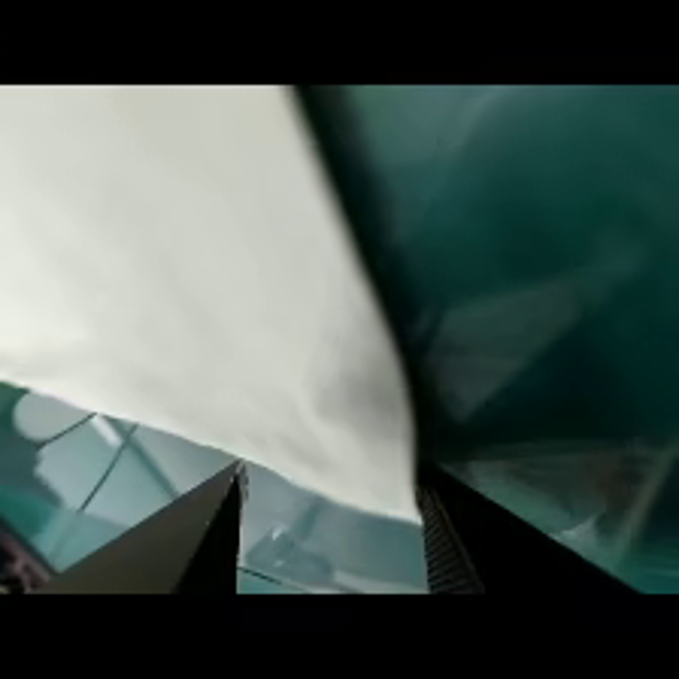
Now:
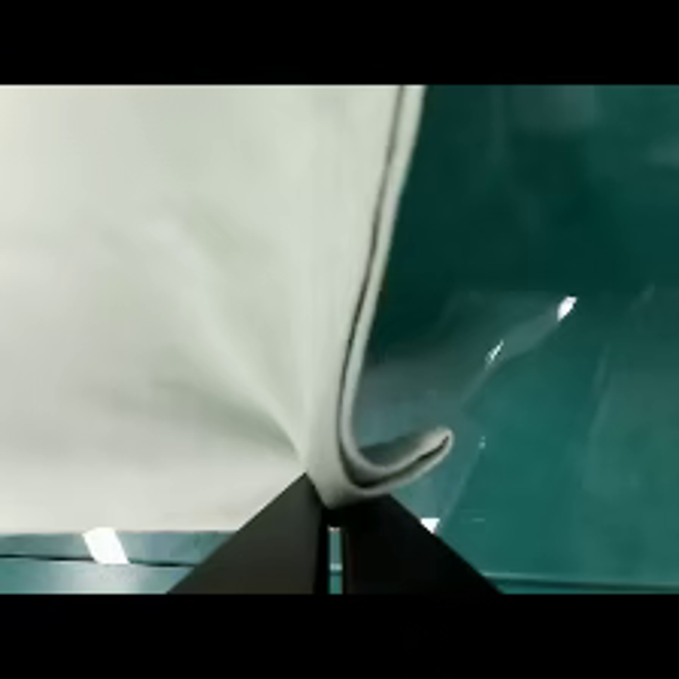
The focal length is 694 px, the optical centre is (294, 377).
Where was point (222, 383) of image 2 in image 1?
[302, 462]
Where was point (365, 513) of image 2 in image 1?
on the gripper
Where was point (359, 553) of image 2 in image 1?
on the gripper
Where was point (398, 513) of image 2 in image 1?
on the gripper
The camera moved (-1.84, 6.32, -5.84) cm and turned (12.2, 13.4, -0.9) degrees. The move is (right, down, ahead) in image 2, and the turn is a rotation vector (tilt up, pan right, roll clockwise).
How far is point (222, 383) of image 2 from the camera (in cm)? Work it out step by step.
In image 1: (302, 462)
Lens distortion: small
Corrected for the turn = (302, 462) rotated by (-12.2, -13.4, 0.9) degrees = (130, 622)
Parallax in y = 622 − 383 = 239 px
Pixels from centre = 622 − 377 = 245 px
Depth = (focal length × move down − pixels from centre × move ahead) / parallax = (694 × 6.32 − 245 × (-5.84)) / 239 = (4386.08 − (-1430.8)) / 239 = 5816.88 / 239 = 24.3 cm
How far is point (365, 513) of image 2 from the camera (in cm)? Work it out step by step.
In image 1: it moves with the camera, so can't triangulate
Depth ≈ 13.2 cm
